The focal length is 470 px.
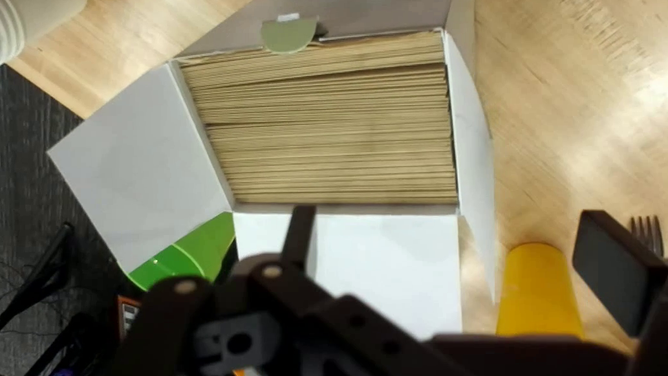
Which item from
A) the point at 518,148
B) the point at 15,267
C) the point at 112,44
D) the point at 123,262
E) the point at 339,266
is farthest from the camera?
the point at 15,267

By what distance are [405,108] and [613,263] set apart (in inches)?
5.60

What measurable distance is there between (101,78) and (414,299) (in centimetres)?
40.1

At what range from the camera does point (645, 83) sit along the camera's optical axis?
0.346 m

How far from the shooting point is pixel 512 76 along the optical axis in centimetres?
37.4

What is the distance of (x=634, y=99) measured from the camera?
14.01 inches

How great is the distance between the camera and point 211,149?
0.317 m

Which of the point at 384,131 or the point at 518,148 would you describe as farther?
the point at 518,148

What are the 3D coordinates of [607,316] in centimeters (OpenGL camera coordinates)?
(29.4, -13.8, -49.9)

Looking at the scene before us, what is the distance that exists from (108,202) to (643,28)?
371mm

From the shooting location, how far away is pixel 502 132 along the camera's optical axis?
1.335 ft

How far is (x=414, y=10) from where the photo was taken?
256mm

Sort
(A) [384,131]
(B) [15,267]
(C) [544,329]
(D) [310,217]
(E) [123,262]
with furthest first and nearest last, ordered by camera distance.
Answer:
(B) [15,267], (C) [544,329], (E) [123,262], (A) [384,131], (D) [310,217]

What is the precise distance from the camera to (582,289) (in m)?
0.486

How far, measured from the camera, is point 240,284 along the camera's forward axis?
0.383 feet

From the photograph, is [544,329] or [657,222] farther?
[657,222]

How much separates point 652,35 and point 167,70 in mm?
331

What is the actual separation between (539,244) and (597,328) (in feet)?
0.449

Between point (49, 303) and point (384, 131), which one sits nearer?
point (384, 131)

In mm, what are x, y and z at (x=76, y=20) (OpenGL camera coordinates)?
(-249, 163, -470)

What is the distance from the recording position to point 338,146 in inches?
11.14

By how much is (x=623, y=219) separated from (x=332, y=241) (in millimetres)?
288

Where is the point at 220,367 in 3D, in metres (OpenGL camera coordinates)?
(-0.027, -0.042, -0.115)
